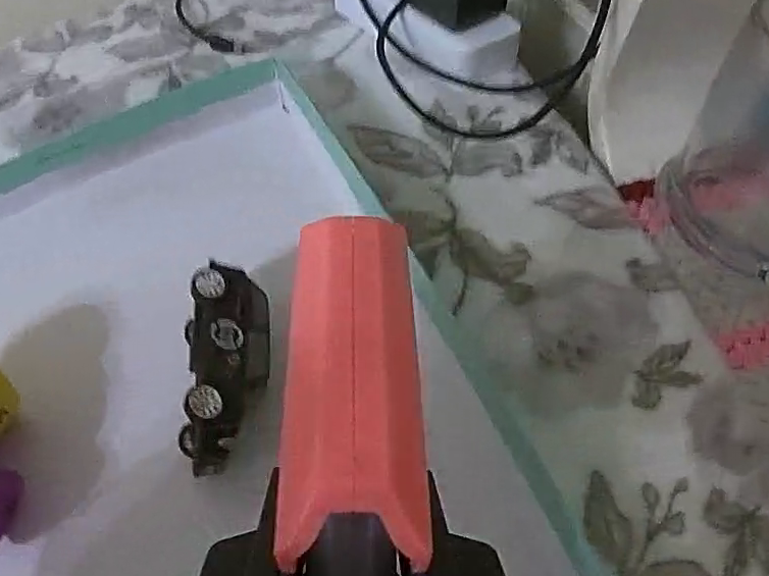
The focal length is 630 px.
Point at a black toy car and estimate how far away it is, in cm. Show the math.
Pixel: (227, 336)
Endpoints: (190, 367), (268, 371)
Size in the image = sqrt((268 - 190)^2 + (371 - 367)^2) = 78 px
Physical size: about 2.5 cm
Depth = focal length * physical size / size in the image = 630 * 2.5 / 78 = 20.2 cm
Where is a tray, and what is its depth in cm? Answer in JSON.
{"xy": [57, 263], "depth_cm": 25.8}
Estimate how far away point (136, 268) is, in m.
0.25
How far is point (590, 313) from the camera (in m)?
0.23
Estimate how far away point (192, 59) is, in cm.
33.2
